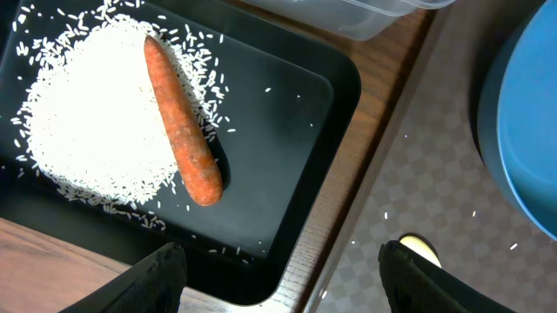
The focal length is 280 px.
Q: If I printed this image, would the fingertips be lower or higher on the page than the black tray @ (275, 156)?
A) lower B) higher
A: A)
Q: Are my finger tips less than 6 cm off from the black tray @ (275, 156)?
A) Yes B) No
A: B)
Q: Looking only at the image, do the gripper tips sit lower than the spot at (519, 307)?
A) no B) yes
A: A)
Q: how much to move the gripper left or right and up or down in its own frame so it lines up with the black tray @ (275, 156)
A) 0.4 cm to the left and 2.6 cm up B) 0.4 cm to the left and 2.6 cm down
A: B)
